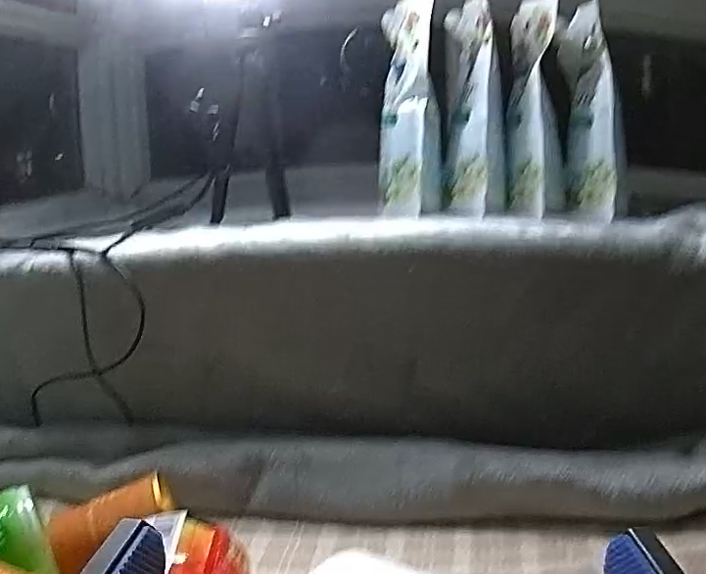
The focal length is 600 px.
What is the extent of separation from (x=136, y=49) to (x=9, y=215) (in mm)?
456

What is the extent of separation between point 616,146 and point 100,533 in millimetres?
532

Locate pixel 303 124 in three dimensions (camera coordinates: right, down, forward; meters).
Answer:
(-0.103, -0.333, 1.203)

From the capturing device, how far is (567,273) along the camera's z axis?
0.399 metres

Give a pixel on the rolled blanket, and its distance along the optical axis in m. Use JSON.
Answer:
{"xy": [305, 467], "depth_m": 0.412}

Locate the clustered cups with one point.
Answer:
(103, 526)

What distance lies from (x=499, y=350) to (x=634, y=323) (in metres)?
0.101

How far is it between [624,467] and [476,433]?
11.4 cm

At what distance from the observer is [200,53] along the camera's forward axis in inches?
46.05

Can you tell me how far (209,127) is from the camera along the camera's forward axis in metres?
1.215

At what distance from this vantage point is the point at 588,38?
527 mm

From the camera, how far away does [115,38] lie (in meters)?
1.111

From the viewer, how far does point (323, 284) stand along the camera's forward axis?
42.3 centimetres

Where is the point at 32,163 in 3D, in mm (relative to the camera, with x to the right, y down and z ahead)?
(-604, -251, 1016)

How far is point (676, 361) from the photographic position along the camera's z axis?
40.0 centimetres

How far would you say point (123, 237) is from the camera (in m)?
0.480

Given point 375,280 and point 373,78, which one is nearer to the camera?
point 375,280

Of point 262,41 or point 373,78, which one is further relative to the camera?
point 373,78
